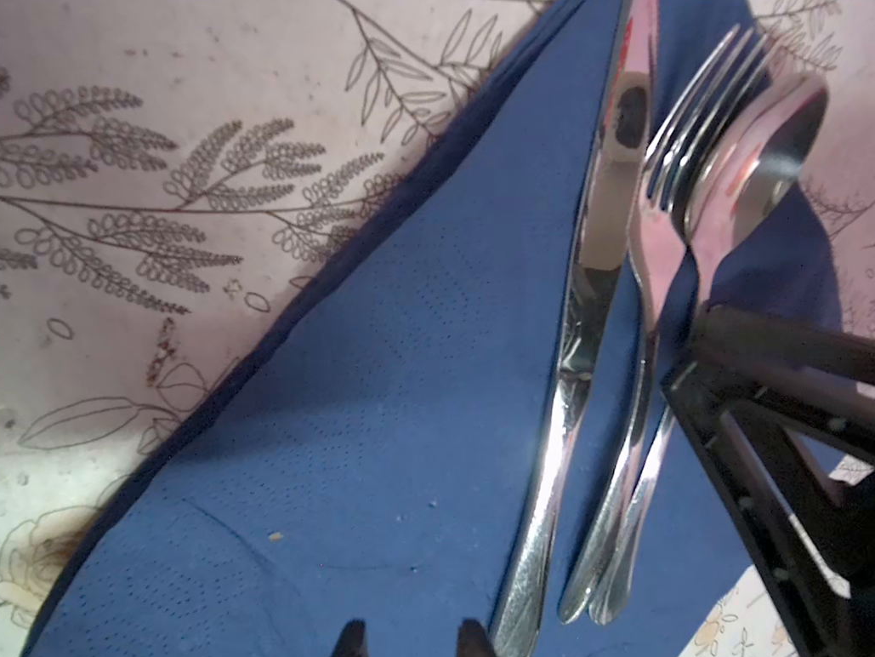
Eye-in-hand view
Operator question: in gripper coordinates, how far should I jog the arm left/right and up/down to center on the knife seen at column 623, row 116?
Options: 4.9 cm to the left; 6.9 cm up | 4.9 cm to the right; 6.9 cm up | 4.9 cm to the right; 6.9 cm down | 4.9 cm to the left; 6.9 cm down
4.9 cm to the right; 6.9 cm up

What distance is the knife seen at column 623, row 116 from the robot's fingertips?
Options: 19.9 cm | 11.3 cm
11.3 cm

